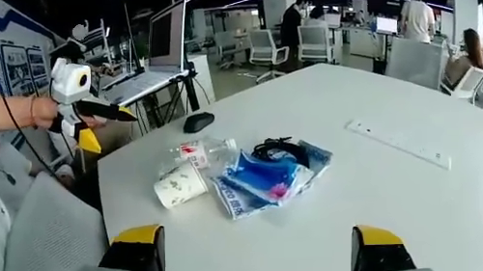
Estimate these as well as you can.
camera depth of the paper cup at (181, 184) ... 310 mm
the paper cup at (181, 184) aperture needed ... 57 mm
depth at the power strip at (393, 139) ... 405 mm
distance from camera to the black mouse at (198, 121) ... 559 mm
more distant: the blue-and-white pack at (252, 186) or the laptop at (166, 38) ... the laptop
